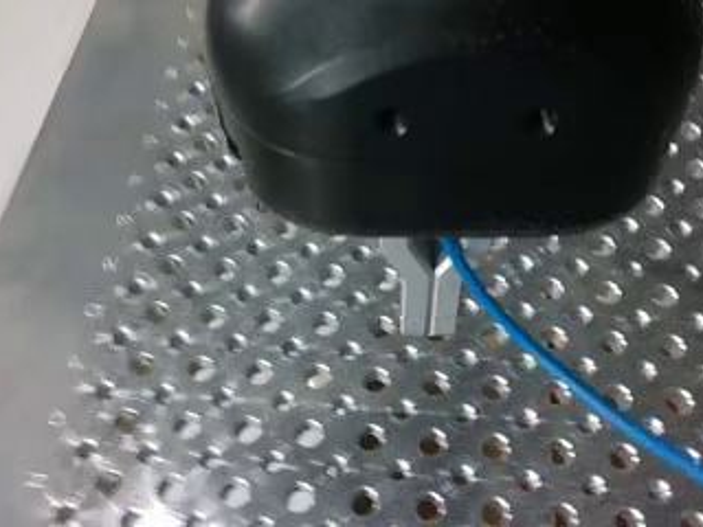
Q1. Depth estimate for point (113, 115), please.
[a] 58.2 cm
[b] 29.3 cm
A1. [b] 29.3 cm

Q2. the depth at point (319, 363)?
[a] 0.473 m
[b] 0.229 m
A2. [b] 0.229 m

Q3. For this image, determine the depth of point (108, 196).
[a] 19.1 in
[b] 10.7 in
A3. [b] 10.7 in

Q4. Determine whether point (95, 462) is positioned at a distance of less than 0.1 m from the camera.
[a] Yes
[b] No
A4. [b] No

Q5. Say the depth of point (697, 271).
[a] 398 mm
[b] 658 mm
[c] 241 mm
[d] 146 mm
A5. [c] 241 mm

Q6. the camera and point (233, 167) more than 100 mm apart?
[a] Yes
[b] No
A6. [a] Yes

